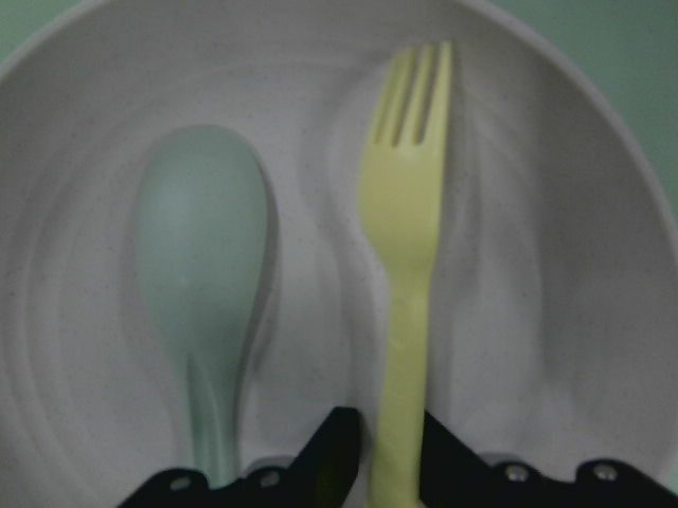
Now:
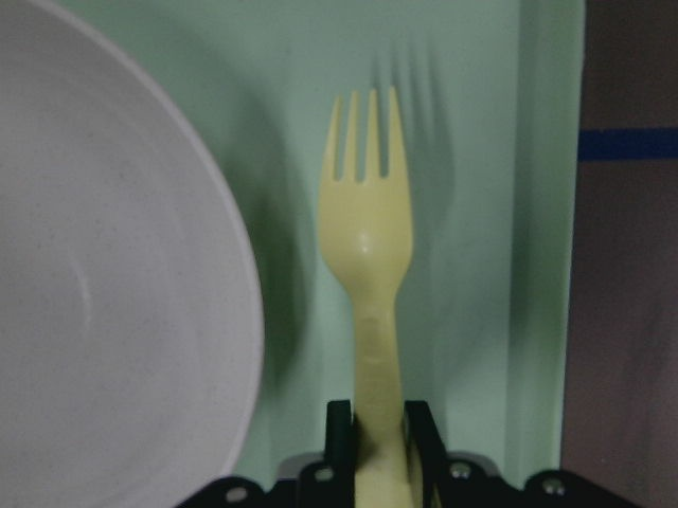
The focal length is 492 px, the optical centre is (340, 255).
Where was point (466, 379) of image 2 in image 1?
out of view
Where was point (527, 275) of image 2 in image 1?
out of view
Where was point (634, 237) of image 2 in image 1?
out of view
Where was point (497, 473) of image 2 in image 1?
on the gripper
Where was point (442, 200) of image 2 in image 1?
out of view
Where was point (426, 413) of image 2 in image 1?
on the gripper
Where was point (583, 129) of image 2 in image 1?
out of view
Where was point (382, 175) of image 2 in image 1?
moved
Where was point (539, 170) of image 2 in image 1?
out of view
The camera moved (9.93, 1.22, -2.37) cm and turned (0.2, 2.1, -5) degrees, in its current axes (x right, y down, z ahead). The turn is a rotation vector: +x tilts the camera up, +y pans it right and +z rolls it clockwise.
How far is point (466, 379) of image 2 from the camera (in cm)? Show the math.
In image 1: out of view, so can't triangulate
Depth by eye ≈ 17.4 cm
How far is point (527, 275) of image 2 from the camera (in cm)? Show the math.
In image 1: out of view, so can't triangulate
Depth by eye ≈ 16.8 cm
